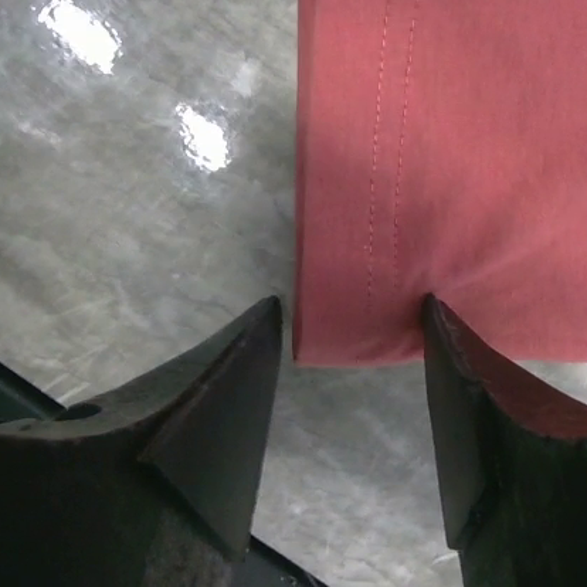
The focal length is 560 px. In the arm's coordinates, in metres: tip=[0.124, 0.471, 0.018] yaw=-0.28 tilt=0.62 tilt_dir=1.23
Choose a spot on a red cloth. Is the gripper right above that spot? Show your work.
Red cloth: pixel (555, 98)
Spot straight below the gripper: (350, 312)
Error right in the picture ~ 0.050 m
Error up in the picture ~ 0.055 m
Picture right, in the arm's axes = (cos(yaw), sin(yaw)) = (cos(-0.28), sin(-0.28)) = (0.961, -0.276)
Picture up, in the arm's axes = (-sin(yaw), cos(yaw)) = (0.276, 0.961)
Move = error right * picture right + error up * picture up = 0.050 * (0.961, -0.276) + 0.055 * (0.276, 0.961) = (0.063, 0.039) m
New position = tip + move = (0.124, 0.471) + (0.063, 0.039) = (0.187, 0.510) m
Length of the move = sqrt(0.063**2 + 0.039**2) = 0.074 m
Lined up (within 0.02 m)? 0.074 >= 0.02, so no
